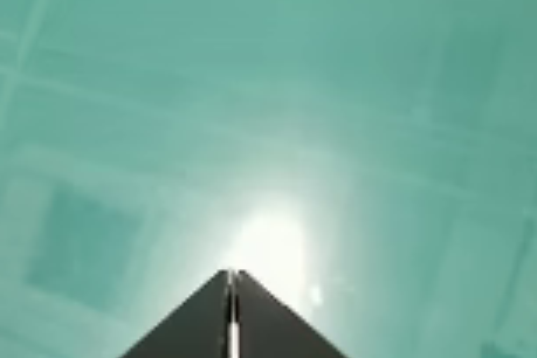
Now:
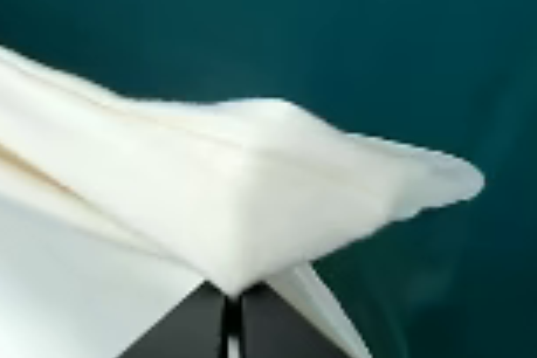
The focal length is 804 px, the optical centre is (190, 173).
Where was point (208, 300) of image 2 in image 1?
on the gripper
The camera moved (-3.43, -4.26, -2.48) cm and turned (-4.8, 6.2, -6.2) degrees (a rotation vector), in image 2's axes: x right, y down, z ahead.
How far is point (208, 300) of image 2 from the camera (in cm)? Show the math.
Match in image 1: it moves with the camera, so can't triangulate
Estimated depth ~ 14.8 cm
